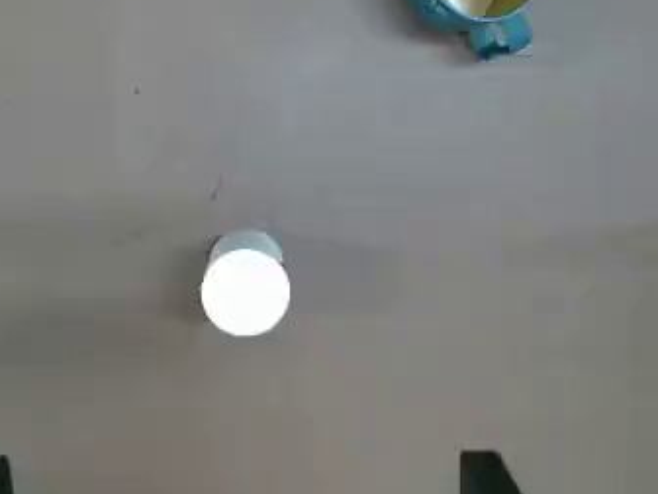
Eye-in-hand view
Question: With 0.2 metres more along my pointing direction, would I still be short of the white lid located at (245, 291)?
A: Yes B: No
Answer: A

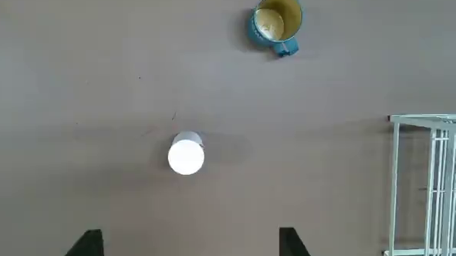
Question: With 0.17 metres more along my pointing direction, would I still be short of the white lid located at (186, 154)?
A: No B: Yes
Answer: B

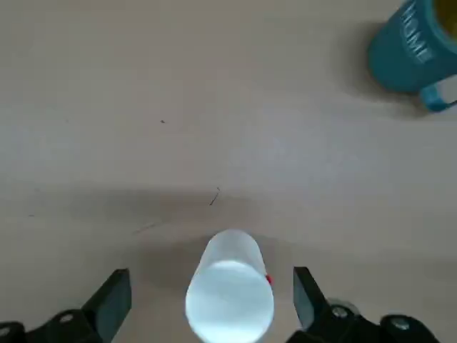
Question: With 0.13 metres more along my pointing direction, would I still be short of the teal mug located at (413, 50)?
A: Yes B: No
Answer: B

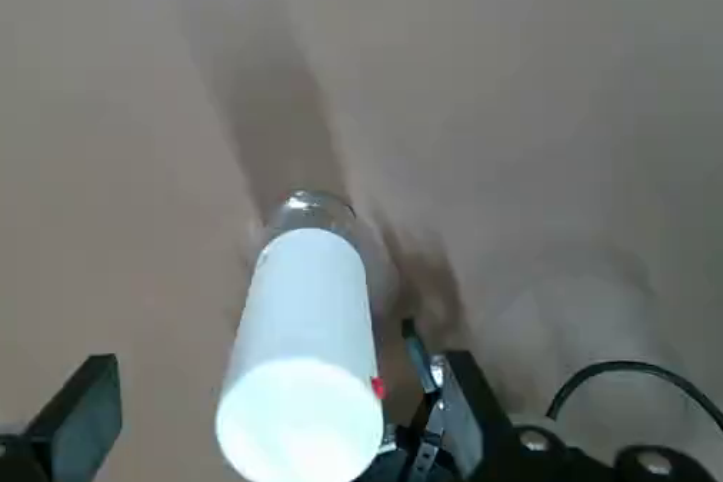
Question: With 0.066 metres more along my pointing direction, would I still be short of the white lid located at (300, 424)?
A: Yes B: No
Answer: B

